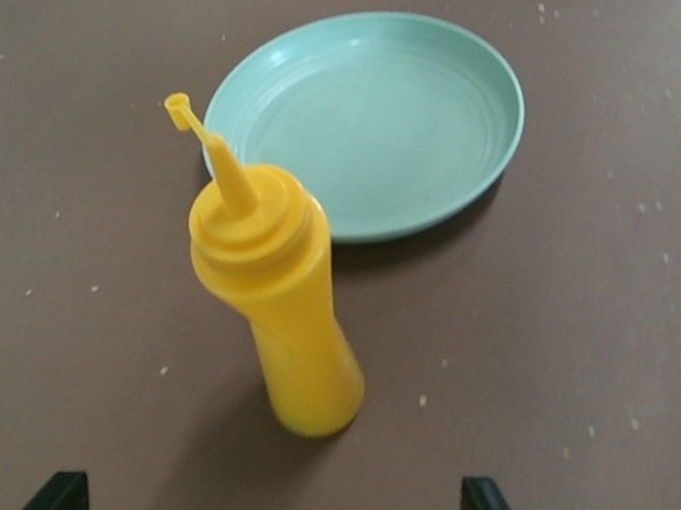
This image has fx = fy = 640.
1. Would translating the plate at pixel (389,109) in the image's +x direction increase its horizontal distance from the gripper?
Yes.
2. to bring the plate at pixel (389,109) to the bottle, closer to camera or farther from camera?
closer
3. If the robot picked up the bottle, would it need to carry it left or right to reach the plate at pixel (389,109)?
right
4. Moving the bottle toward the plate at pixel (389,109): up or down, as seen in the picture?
up
